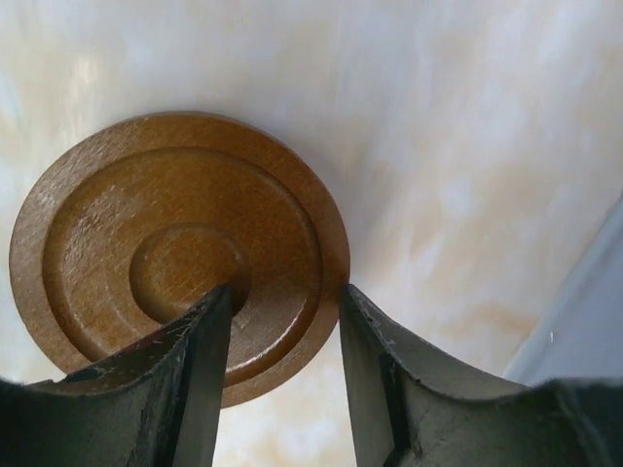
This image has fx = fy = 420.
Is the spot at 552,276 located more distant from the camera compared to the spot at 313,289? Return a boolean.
true

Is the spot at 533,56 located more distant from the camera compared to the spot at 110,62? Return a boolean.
true

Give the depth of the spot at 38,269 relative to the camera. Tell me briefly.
The estimated depth of the spot at 38,269 from the camera is 13 cm.

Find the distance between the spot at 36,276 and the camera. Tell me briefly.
The estimated depth of the spot at 36,276 from the camera is 13 cm.

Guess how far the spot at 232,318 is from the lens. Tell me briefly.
The range from the camera to the spot at 232,318 is 14 cm.

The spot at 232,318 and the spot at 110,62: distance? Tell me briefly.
A string stretched from the spot at 232,318 to the spot at 110,62 would measure 9 cm.

